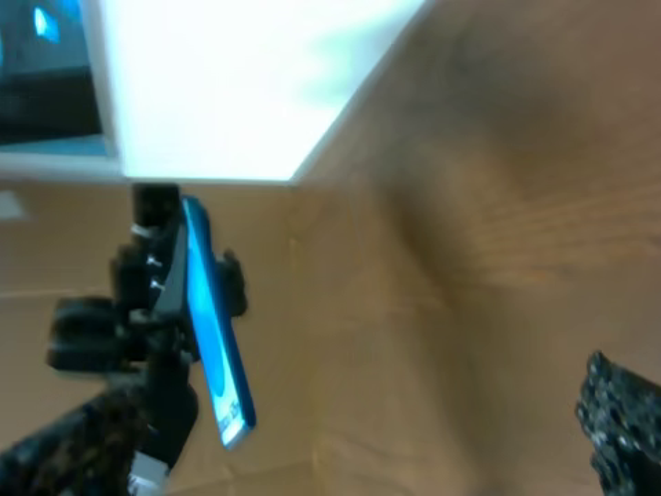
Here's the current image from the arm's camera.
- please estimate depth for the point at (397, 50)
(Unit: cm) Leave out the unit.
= 57.8
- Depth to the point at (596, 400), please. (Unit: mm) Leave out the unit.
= 86
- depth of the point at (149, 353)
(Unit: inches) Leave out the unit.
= 14.8
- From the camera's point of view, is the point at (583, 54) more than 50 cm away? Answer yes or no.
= No.
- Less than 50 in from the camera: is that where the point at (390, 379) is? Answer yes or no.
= Yes.
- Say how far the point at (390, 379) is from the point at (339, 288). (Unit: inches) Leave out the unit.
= 8.1
